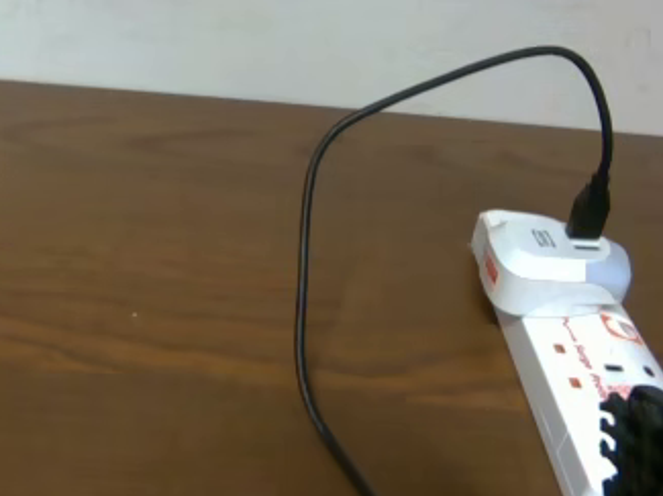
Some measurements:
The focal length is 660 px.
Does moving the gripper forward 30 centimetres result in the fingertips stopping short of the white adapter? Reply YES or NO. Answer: NO
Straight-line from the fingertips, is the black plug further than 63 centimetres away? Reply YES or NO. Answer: NO
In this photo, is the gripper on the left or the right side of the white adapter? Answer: Left
